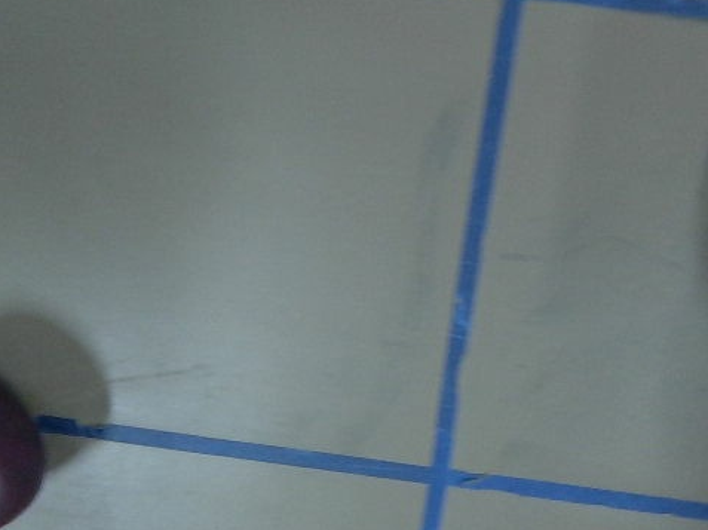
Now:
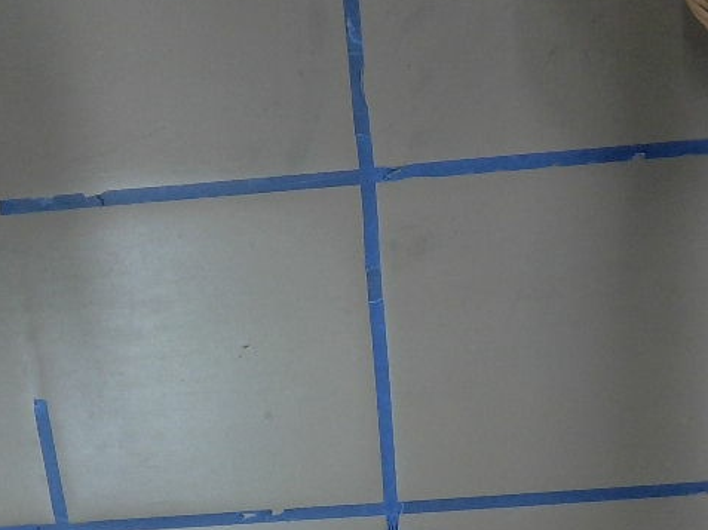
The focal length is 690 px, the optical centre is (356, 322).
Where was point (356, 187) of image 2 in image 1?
[422, 486]
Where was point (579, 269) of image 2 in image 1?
out of view
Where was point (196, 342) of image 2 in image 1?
out of view
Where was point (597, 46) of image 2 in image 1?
out of view
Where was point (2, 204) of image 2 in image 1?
out of view
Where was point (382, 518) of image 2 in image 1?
out of view
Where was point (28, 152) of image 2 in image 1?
[15, 358]
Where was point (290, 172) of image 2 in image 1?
[343, 453]
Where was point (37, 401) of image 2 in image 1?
out of view
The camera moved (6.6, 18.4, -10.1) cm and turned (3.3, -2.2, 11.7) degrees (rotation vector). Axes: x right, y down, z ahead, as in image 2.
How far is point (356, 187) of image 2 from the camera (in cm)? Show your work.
In image 1: (422, 486)
Lens distortion: small
With the camera's turn undone = (422, 486) rotated by (-3.3, 2.2, -11.7) degrees = (487, 509)
Parallax in y = 509 − 187 = 322 px
Pixels from centre = 509 − 322 = 187 px
Depth = (focal length × move down − pixels from centre × move ahead) ÷ parallax = (690 × 18.4 − 187 × (-10.1)) ÷ 322 = (12696 − (-1888.7)) ÷ 322 = 14584.7 ÷ 322 = 45.3 cm
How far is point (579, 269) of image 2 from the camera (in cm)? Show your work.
In image 1: out of view, so can't triangulate
Depth by eye ≈ 46.0 cm
